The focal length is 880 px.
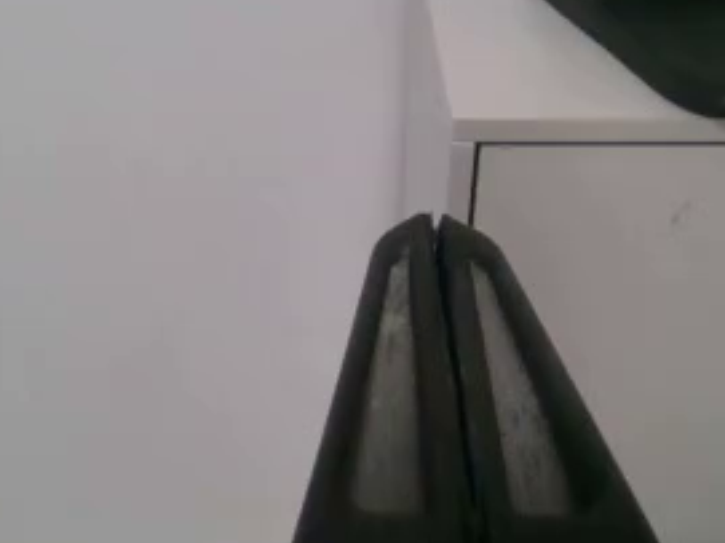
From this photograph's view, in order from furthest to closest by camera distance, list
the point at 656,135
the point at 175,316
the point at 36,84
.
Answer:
the point at 175,316
the point at 36,84
the point at 656,135

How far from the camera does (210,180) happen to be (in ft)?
2.277

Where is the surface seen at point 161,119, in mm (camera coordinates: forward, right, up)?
(664, -154, 116)

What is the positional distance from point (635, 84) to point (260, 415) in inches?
22.22

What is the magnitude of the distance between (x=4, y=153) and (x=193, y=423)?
0.317m

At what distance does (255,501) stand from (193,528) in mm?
82

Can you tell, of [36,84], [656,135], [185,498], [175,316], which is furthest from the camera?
[185,498]

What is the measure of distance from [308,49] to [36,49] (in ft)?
0.653

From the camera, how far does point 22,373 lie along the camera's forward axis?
808 millimetres

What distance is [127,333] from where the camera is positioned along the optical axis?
78.3 cm

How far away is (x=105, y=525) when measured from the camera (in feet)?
3.087

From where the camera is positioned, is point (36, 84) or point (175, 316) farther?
point (175, 316)

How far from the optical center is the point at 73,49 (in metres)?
0.636

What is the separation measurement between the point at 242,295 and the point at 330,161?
0.502ft

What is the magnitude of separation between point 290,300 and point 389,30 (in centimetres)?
25.4

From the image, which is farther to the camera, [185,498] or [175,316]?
[185,498]

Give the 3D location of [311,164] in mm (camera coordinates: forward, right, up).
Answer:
(687, -41, 84)

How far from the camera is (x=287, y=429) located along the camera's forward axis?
0.856 metres

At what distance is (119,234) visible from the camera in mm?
723

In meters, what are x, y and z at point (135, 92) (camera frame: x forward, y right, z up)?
(0.654, -0.172, 0.134)

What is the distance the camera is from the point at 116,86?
65.1 centimetres

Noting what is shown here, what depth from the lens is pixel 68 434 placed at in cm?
85.6
